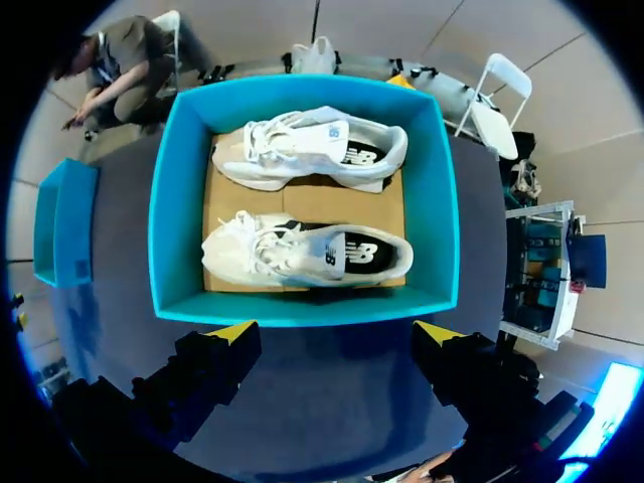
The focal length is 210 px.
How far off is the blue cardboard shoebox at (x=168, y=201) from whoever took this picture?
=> 20.7cm
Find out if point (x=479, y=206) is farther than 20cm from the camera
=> yes
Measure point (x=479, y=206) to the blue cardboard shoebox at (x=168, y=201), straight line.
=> 58.1cm
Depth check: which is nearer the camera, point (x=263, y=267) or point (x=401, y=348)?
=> point (x=263, y=267)
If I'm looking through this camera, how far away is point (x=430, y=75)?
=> 127.6cm
